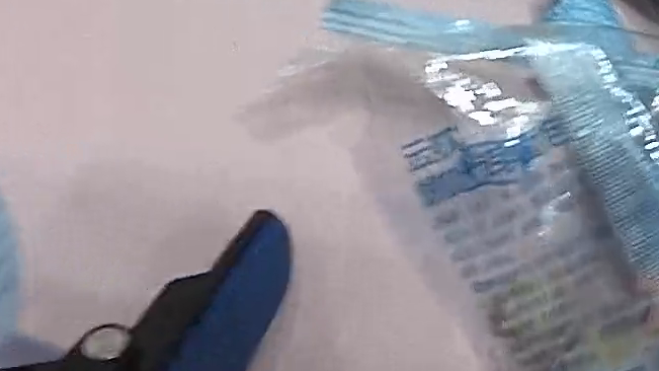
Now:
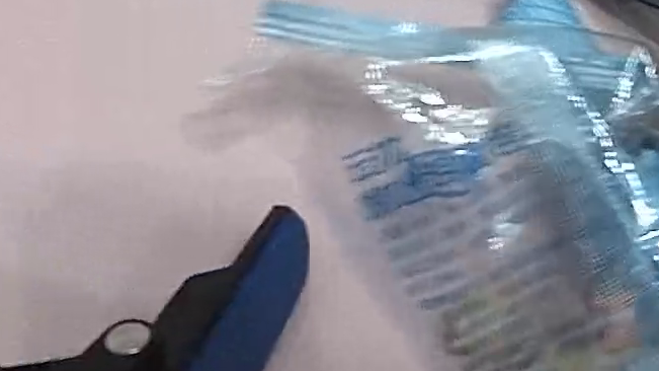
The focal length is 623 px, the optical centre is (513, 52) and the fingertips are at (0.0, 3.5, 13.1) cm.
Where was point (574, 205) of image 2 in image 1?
[618, 194]
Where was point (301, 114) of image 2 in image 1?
[360, 105]
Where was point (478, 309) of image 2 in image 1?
[525, 293]
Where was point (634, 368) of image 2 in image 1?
out of view
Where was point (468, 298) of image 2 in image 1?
[516, 282]
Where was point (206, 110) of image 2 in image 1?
[263, 102]
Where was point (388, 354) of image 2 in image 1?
[438, 335]
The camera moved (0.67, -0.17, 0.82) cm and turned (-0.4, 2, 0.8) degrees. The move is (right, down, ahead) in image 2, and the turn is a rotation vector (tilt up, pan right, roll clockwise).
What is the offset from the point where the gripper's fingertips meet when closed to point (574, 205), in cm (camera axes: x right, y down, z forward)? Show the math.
In image 1: (618, 194)
Lens distortion: small
With the camera's turn undone = (618, 194) rotated by (0.4, -2, -0.8) degrees = (598, 187)
Parallax in x = 598 − 574 = 24 px
Pixels from centre = 598 − 513 = 85 px
Depth = (focal length × move right − pixels from centre × move ahead) ÷ parallax = (623 × 0.67 − 85 × 0.82) ÷ 24 = (417.41 − 69.7) ÷ 24 = 347.71 ÷ 24 = 14.5 cm
Right of the camera = (x − centre x) × depth ÷ focal length = (574 − 513) × 14.5 ÷ 623 = 1.4 cm
Down from the camera = (y − centre y) × depth ÷ focal length = (205 − 52) × 14.5 ÷ 623 = 3.6 cm
From the fingertips = (right, down, depth) − fingertips = (1.4, 3.6, 14.5) − (0.0, 3.5, 13.1) = (1.4, 0.1, 1.4) cm
Between the fingers? maybe
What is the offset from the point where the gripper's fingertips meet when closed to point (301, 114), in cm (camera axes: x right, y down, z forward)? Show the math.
In image 1: (360, 105)
Lens distortion: too large to triangulate
Estimated depth ≈ 14.8 cm
Right of the camera ≈ -5.3 cm
Down from the camera ≈ 1.5 cm
From the fingertips = (right, down, depth) − fingertips = (-5.3, 1.5, 14.8) − (0.0, 3.5, 13.1) = (-5.3, -2.0, 1.7) cm
Between the fingers? no
